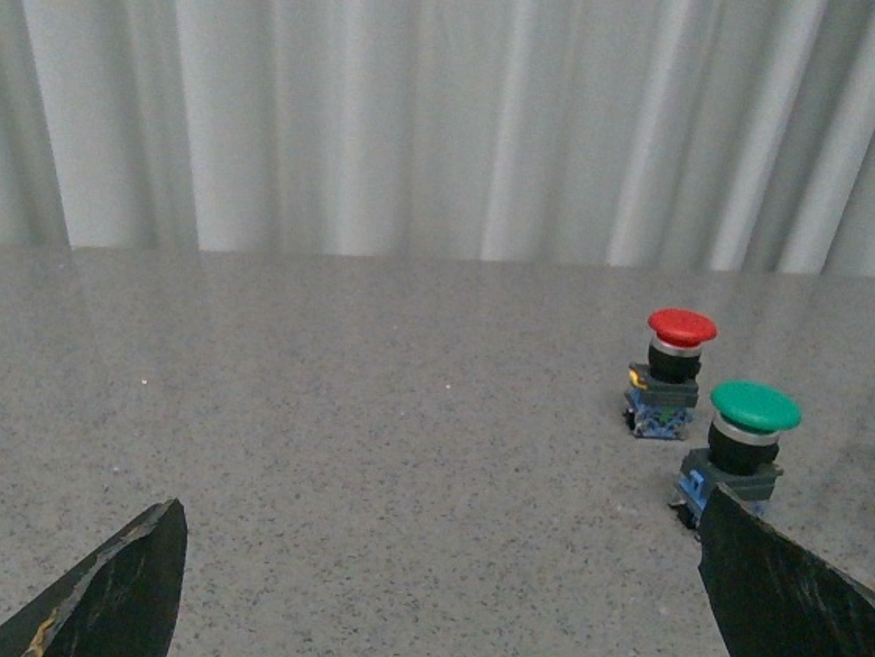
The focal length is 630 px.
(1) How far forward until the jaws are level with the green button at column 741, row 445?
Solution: 156 mm
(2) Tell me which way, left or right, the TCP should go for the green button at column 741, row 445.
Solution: Right
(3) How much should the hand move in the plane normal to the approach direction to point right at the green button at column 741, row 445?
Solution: Right 161 mm, down 98 mm
